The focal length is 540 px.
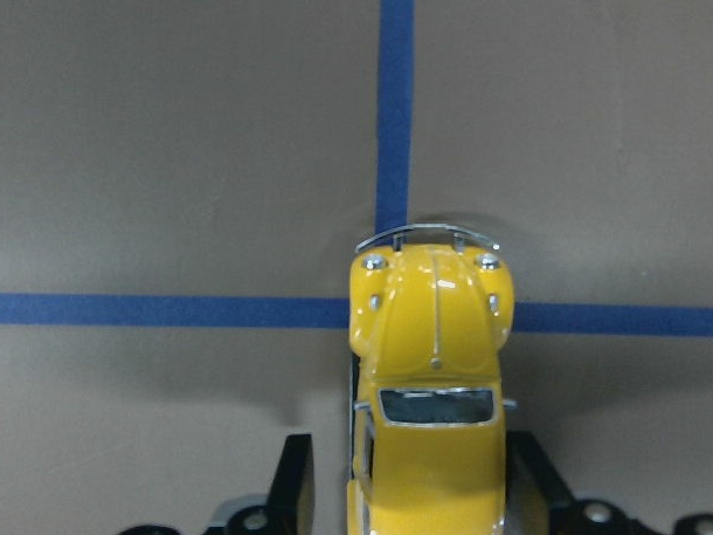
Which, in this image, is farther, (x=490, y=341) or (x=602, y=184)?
(x=602, y=184)

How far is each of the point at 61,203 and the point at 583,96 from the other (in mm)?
167

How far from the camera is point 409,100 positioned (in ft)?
0.554

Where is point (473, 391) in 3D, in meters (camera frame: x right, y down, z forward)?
(0.030, 0.032, 0.138)

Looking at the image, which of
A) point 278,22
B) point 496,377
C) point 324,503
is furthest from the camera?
point 324,503

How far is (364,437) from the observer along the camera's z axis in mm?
138

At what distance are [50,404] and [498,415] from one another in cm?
14.4

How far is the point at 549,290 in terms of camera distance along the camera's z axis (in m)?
0.177

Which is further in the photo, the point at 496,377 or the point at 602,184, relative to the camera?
the point at 602,184

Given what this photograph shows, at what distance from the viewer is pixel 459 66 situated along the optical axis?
16.8 cm

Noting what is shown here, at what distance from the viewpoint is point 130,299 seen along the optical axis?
0.175m

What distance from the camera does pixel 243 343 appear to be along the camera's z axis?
0.178 metres

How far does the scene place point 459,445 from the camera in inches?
5.18

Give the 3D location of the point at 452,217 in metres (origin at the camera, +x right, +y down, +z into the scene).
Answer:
(0.031, -0.016, 0.174)

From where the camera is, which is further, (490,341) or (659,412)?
(659,412)

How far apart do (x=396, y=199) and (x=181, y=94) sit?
74 millimetres

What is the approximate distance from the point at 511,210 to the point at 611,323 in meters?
0.051

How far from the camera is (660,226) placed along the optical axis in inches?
6.90

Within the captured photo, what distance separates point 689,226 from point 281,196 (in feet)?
0.436

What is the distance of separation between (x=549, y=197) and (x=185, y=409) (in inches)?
5.43

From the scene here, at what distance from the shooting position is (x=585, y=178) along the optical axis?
0.567ft

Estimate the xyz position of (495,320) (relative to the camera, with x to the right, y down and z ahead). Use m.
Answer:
(0.038, 0.014, 0.148)

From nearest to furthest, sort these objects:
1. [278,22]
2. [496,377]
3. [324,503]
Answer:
[496,377]
[278,22]
[324,503]
